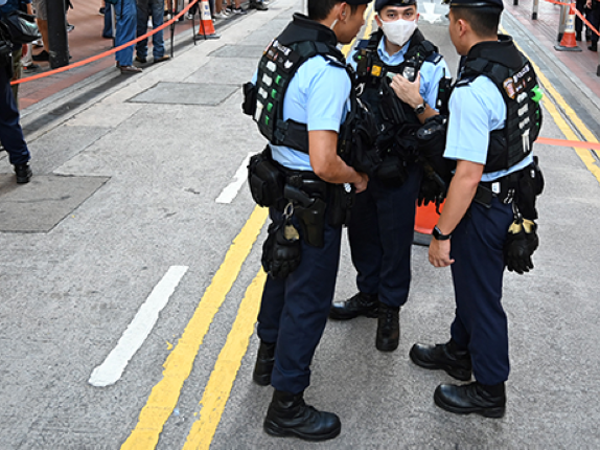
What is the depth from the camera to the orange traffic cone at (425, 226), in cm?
533.6
